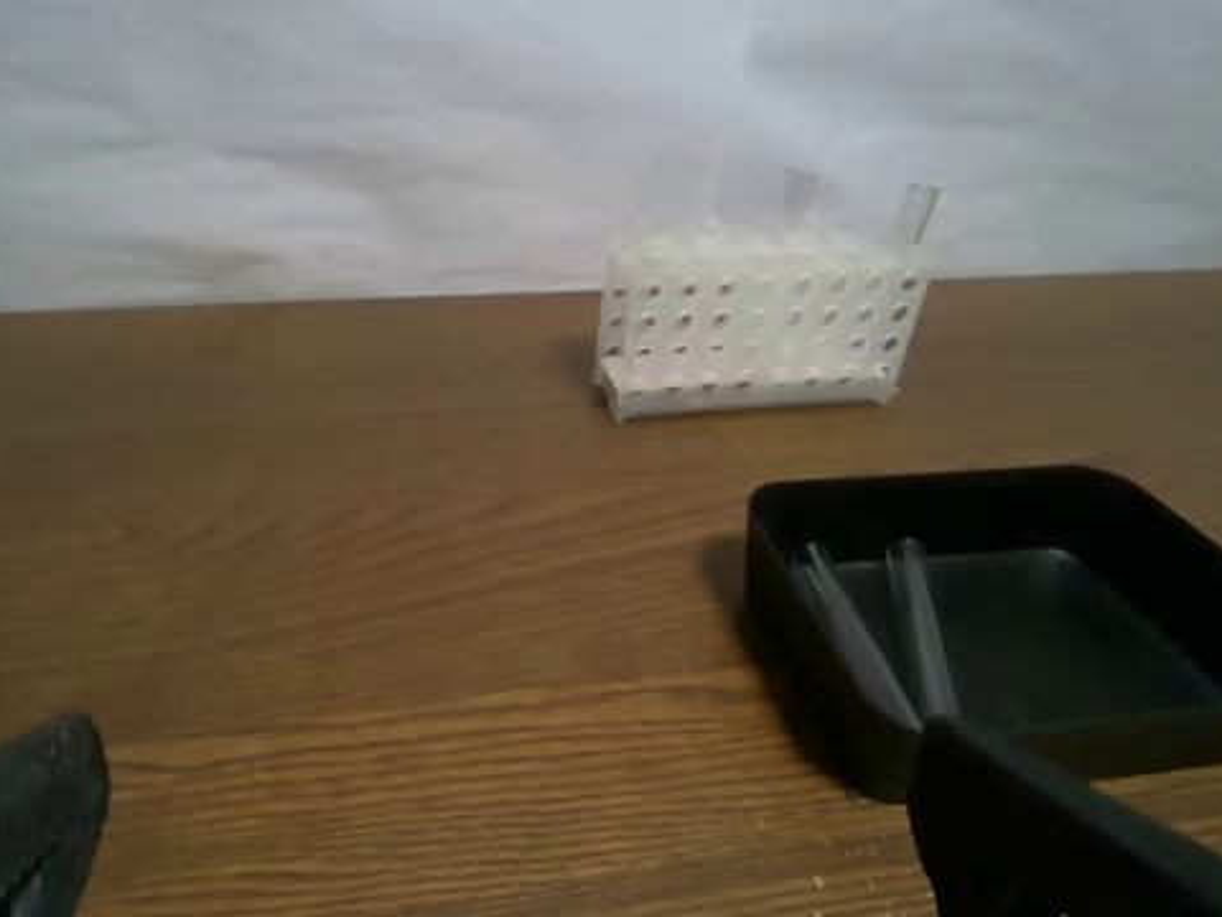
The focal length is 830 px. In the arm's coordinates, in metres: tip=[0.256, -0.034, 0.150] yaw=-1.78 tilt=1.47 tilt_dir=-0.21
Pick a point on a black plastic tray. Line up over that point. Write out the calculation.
Black plastic tray: pixel (1139, 661)
Spot straight below the gripper: below the image
Error right in the image ≈ 0.259 m
Error up in the image ≈ 0.181 m
Image right, in the arm's axes = (cos(yaw), sin(yaw)) = (cos(-1.78), sin(-1.78)) = (-0.208, -0.978)
Image up, in the arm's axes = (-sin(yaw), cos(yaw)) = (0.978, -0.208)
Move = error right * image right + error up * image up = 0.259 * (-0.208, -0.978) + 0.181 * (0.978, -0.208) = (0.123, -0.291) m
New position = tip + move = (0.256, -0.034) + (0.123, -0.291) = (0.379, -0.325) m
Distance to move = sqrt(0.123^2 + (-0.291)^2) = 0.316 m
Lined up before moving (within 0.02 m)? 0.316 >= 0.02, so no
